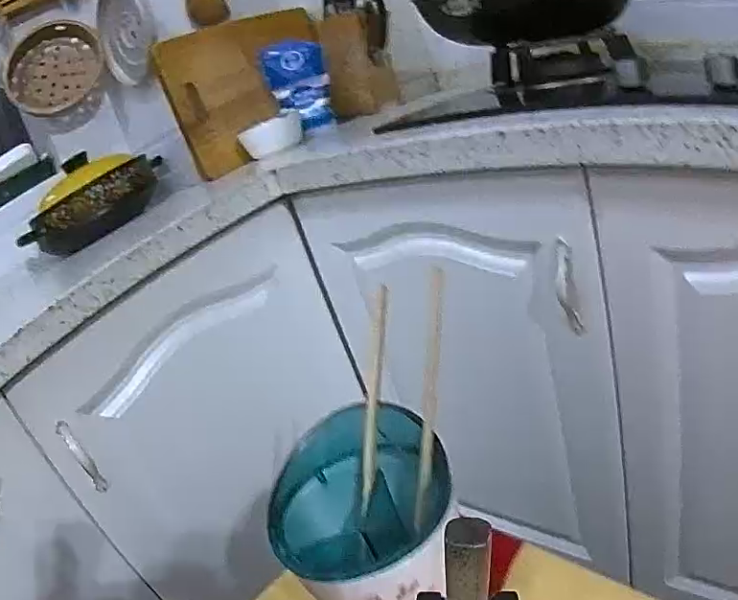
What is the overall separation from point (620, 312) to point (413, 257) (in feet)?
0.897

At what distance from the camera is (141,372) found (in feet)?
2.328

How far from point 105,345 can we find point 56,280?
0.637 ft

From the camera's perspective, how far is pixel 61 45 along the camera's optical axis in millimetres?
1050

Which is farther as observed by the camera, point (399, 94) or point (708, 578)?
point (399, 94)

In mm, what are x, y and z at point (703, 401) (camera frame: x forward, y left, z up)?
(546, -351, -92)

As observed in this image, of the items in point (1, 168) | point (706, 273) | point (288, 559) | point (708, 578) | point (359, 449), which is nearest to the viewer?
point (288, 559)

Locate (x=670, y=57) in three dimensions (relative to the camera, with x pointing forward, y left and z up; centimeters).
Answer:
(87.7, -48.8, 45.7)

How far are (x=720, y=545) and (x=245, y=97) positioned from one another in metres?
1.064

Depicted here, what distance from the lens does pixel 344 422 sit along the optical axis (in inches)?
15.52

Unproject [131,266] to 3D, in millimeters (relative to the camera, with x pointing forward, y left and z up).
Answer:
(672, 283, 53)

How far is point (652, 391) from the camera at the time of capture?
1.934 feet

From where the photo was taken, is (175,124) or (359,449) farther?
(175,124)

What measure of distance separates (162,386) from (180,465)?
111mm

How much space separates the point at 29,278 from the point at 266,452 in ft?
2.022

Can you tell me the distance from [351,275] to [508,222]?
29.3 centimetres

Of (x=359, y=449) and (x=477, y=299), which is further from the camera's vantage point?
(x=477, y=299)

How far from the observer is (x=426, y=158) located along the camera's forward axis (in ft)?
2.038

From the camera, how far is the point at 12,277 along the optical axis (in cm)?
105.2

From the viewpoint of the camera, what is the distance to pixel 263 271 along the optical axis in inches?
32.86

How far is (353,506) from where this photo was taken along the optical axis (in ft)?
1.280

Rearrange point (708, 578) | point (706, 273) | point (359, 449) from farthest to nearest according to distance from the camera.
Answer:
point (708, 578)
point (706, 273)
point (359, 449)

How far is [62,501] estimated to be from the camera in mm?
628
